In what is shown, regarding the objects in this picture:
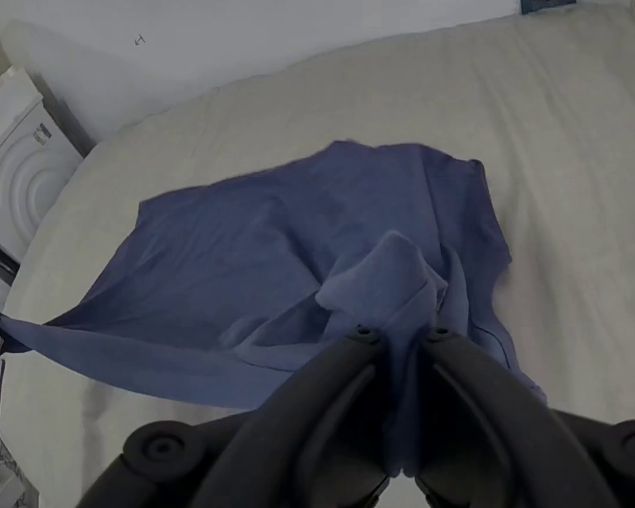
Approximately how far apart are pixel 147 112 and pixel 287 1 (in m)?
0.75

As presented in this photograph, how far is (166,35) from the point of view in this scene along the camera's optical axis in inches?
34.52

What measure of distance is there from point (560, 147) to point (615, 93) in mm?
167

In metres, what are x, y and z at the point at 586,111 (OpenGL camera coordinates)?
(0.372, 0.186, -0.325)

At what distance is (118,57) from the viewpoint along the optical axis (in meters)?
0.97

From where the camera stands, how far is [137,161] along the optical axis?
2.763 feet

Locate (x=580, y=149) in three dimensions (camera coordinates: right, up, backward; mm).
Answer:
(324, 118, -307)

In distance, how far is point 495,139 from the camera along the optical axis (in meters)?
0.38

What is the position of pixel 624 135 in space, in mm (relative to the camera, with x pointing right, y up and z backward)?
(391, 135, -279)

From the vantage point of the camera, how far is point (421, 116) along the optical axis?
46.8cm

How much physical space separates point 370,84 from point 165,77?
32.84 inches

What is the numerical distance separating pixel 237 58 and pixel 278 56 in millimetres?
138

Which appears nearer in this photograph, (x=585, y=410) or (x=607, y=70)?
(x=585, y=410)

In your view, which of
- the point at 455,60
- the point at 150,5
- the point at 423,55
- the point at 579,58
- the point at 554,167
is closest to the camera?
the point at 554,167

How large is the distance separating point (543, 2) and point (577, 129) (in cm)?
62.1

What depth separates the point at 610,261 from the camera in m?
0.24

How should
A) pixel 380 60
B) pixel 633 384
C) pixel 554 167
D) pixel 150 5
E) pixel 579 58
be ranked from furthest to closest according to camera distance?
pixel 150 5 > pixel 380 60 > pixel 579 58 > pixel 554 167 > pixel 633 384

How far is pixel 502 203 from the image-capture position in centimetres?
32.9

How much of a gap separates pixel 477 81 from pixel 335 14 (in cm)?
51.9

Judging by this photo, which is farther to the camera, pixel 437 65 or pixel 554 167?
pixel 437 65

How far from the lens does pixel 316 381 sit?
0.08 m

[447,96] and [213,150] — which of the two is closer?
[447,96]

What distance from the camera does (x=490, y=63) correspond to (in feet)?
1.56
